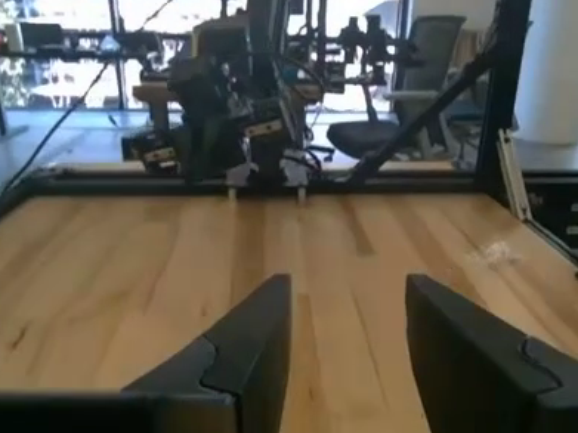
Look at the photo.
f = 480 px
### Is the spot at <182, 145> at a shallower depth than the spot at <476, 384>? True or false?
false

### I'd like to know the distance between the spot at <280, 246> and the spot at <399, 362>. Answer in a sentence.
The direct distance between the spot at <280, 246> and the spot at <399, 362> works out to 24.3 cm.

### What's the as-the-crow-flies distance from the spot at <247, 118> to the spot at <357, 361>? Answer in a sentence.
The estimated distance from the spot at <357, 361> to the spot at <247, 118> is 27.2 cm.

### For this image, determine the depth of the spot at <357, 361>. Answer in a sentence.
From the viewpoint of this photo, the spot at <357, 361> is 39.3 cm away.

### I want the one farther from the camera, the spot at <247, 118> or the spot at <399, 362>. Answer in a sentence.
Comparing the spot at <247, 118> with the spot at <399, 362>, the object at greater depth is the spot at <247, 118>.

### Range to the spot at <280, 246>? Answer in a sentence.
Measured from the camera, the spot at <280, 246> is 59.4 cm away.

